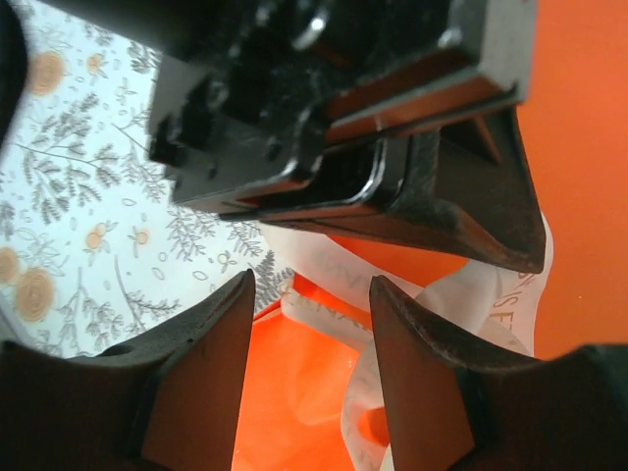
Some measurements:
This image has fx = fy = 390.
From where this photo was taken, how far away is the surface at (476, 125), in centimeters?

7.5

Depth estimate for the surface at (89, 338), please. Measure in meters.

0.264

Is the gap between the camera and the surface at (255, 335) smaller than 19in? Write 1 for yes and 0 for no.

1

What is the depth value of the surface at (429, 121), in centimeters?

4.0

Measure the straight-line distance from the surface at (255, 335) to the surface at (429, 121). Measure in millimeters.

184

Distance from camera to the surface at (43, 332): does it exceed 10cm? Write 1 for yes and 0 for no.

1

